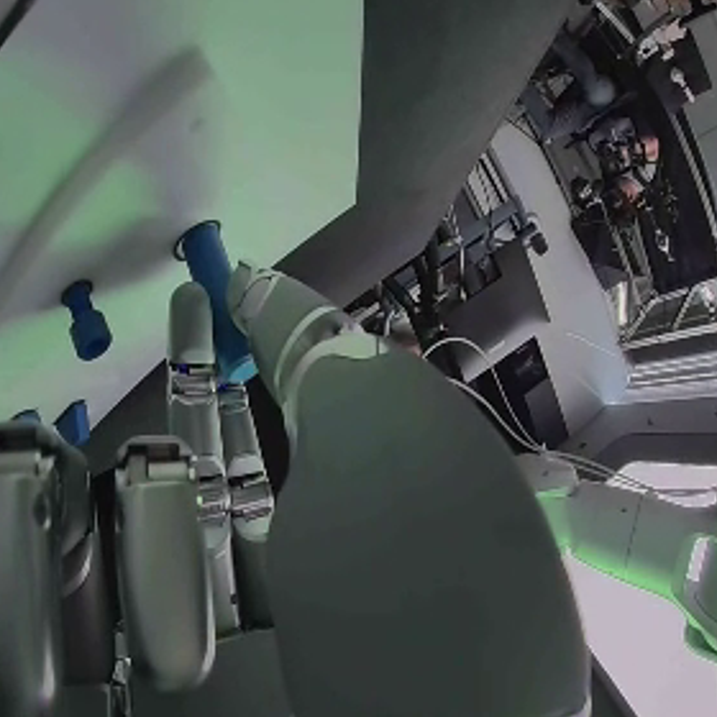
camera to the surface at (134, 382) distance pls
Close to 0.209 m.
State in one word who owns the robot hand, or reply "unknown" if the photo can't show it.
Unknown
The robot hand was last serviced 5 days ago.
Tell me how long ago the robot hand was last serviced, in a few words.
5 days ago
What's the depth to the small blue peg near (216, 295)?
Around 0.121 m.
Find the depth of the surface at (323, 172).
It's about 0.167 m away.
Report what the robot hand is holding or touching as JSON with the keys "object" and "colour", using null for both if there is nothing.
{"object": "peg", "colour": "blue"}
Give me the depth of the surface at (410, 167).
Close to 0.246 m.
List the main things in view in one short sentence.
A grey robot hand, blue pegs, a pale board, white cables and part of a robot arm are in view.
